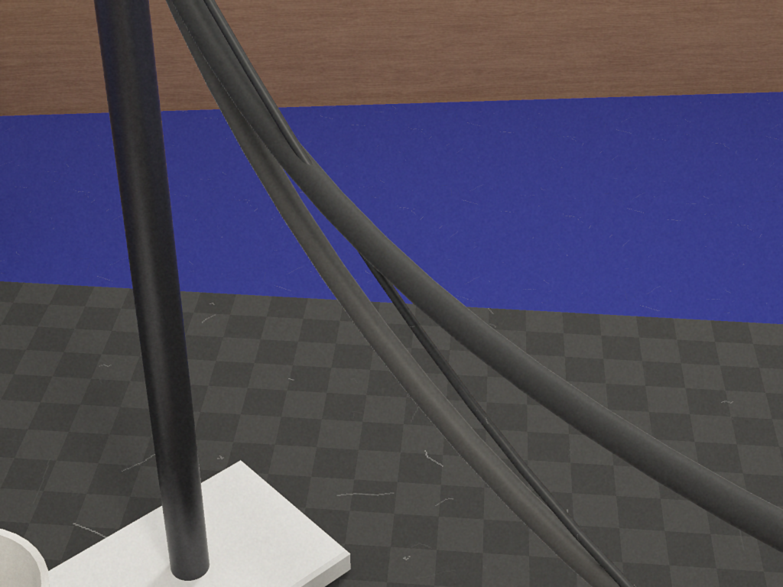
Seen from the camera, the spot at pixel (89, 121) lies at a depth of 2953mm.
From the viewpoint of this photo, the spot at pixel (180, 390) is 531mm away.
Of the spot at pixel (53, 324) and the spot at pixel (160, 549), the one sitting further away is the spot at pixel (53, 324).
